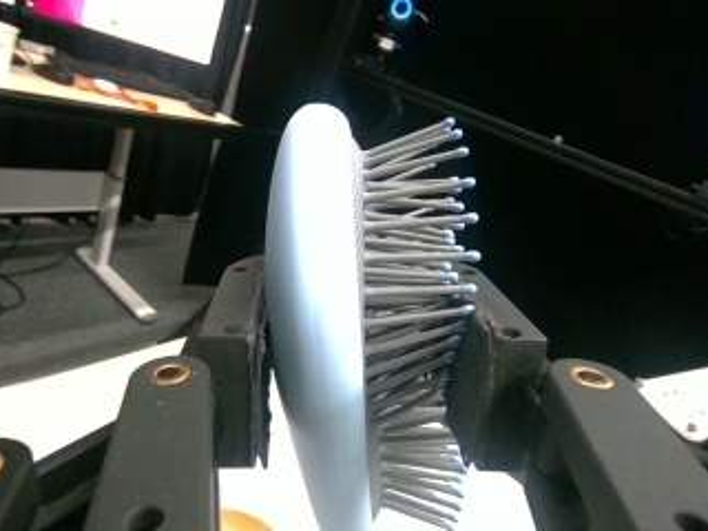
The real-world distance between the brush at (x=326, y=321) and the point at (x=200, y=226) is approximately 5.3 feet.
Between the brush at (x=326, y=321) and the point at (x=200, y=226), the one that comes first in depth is the brush at (x=326, y=321).
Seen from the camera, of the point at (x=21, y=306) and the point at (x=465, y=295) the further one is the point at (x=21, y=306).
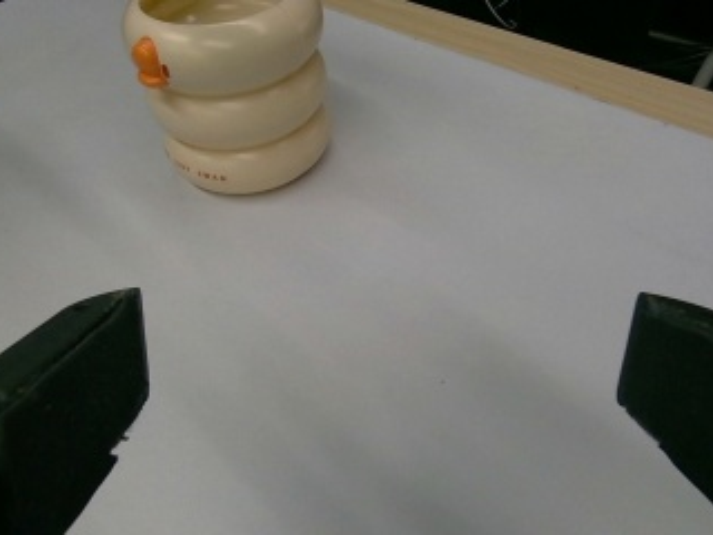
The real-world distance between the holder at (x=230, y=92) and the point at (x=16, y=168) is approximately 0.6 feet.
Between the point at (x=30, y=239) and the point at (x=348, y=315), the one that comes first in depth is the point at (x=348, y=315).
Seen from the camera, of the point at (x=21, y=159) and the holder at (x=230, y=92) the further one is the point at (x=21, y=159).
